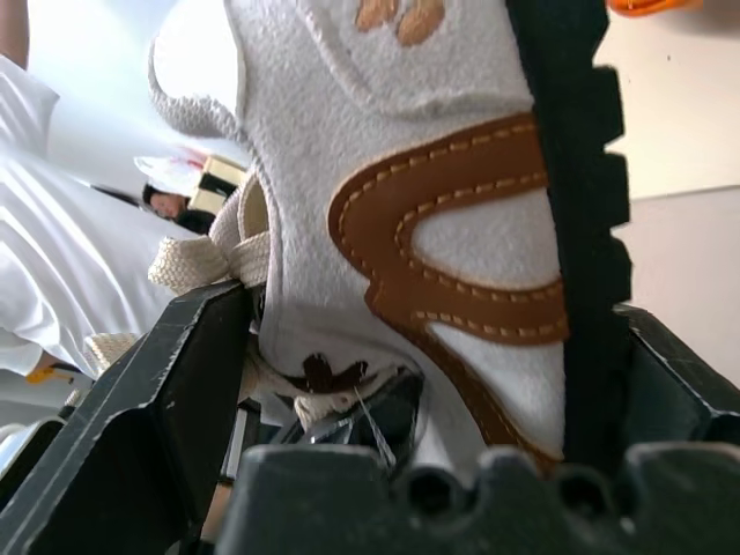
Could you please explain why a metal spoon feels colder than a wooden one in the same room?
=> Metal conducts heat away from your hand faster than wood does.
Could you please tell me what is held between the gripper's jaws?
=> A shoe
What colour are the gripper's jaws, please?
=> Black
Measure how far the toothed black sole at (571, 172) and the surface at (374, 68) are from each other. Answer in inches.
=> ~1.3 inches
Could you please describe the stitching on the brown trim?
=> The brown trim has lines of light tan stitches running along its edges.
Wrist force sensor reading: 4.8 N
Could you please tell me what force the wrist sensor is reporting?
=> 4.8 N
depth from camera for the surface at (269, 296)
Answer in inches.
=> 3.3 inches or so.
